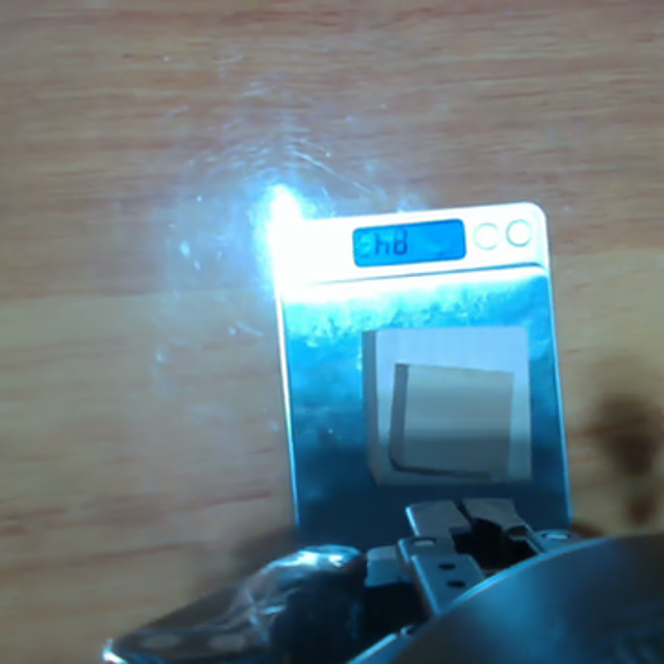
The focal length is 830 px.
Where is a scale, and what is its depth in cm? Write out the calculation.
Location: (412, 288)
Opposite edges: (284, 388), (556, 365)
Size in pixels = √((556 − 284)² + (388 − 365)²) = 273 px
True size ≈ 10.3 cm
Distance = focal length × true size / size in pixels = 830 × 10.3 / 273 = 31.3 cm
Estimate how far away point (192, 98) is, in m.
0.329
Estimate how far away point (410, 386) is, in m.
0.238
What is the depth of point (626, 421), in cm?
33.0
